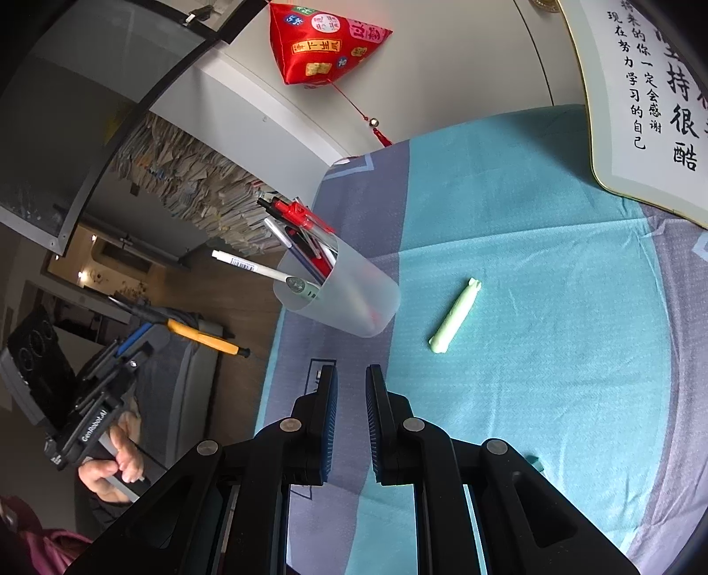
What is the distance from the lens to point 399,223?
0.958 feet

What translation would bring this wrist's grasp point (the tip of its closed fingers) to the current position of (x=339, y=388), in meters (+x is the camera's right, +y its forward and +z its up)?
(-0.014, 0.141, -0.051)

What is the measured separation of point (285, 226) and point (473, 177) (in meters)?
0.199

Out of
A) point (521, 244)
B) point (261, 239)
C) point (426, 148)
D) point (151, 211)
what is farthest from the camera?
point (151, 211)

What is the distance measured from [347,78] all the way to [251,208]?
812 millimetres

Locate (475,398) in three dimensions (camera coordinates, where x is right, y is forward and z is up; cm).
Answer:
(9.5, 18.5, -7.4)

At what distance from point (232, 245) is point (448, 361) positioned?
1.656 meters

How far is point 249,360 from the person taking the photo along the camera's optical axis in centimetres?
134.0

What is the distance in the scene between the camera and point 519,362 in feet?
0.566

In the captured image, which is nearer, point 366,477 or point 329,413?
point 329,413

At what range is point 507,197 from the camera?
216 millimetres

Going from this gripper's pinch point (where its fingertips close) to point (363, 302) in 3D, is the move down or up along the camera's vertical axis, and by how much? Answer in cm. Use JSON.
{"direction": "up", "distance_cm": 3.6}

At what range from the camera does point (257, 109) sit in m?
0.458

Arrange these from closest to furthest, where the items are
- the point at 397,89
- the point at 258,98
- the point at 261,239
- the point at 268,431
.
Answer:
the point at 268,431, the point at 397,89, the point at 258,98, the point at 261,239

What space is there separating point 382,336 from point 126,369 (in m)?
0.225

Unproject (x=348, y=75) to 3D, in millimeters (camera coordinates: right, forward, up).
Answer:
(-7, 405, 453)

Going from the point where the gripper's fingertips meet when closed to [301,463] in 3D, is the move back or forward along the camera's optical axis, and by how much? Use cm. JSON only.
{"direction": "back", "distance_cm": 6.1}

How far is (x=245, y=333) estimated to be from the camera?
1.451m

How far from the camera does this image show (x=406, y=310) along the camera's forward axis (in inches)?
9.93

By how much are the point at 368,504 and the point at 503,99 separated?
0.667 metres

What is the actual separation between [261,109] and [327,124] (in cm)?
16.8

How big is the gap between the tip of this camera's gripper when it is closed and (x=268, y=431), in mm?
61

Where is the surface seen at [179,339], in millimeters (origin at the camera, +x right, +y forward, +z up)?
(-944, 1273, -201)

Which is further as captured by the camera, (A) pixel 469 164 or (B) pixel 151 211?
(B) pixel 151 211

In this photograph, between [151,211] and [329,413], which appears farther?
[151,211]

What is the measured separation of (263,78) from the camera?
16.68 inches

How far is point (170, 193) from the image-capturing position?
1.060 metres
